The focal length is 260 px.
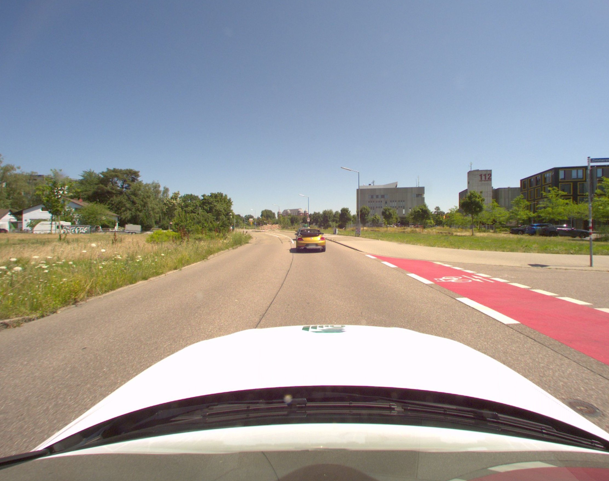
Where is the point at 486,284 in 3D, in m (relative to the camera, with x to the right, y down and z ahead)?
(4.56, 1.09, 6.44)

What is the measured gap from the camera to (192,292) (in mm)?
6812

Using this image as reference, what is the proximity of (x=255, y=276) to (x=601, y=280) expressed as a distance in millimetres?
9693

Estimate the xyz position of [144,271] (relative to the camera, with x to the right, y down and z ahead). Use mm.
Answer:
(-4934, 939, 8661)

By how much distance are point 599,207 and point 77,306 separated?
34.2 metres

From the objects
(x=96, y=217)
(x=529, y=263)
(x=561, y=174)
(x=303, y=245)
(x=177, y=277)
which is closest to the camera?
(x=177, y=277)

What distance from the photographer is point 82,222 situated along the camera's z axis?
56.1 meters

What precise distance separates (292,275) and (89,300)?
5003 millimetres

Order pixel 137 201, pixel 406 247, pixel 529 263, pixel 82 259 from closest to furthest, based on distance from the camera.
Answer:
pixel 529 263, pixel 82 259, pixel 406 247, pixel 137 201

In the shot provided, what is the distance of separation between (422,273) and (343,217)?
70847 millimetres

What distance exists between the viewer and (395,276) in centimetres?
799

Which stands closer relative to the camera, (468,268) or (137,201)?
(468,268)

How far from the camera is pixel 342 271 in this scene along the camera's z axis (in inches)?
359

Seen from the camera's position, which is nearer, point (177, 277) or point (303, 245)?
point (177, 277)

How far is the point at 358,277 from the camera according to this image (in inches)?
316

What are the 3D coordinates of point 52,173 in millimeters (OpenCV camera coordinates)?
(-19873, -5345, 22011)

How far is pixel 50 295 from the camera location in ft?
18.4

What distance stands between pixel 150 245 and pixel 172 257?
16.4 feet

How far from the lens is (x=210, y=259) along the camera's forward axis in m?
14.2

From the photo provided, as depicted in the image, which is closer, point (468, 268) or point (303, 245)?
point (468, 268)

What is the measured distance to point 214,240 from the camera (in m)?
20.8

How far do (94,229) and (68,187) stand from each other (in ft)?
152

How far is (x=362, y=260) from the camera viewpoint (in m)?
11.8
